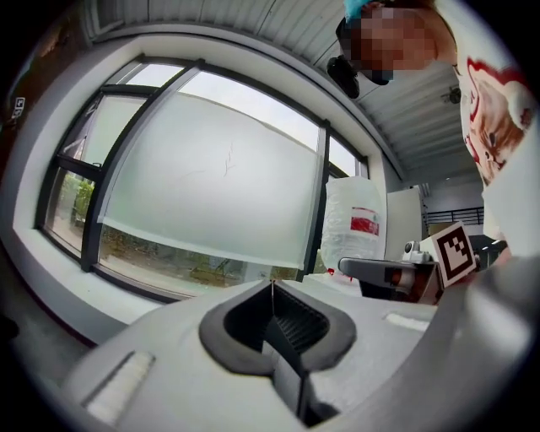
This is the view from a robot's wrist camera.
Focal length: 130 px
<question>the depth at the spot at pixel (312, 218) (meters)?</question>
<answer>Around 1.085 meters.</answer>
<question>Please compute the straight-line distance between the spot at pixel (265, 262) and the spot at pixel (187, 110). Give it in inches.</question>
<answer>Around 55.0 inches.</answer>
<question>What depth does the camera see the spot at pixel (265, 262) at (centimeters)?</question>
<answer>Around 92.7 centimeters.</answer>
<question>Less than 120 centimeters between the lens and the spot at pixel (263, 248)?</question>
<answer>Yes.</answer>
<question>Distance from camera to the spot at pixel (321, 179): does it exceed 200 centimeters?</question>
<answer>No.</answer>
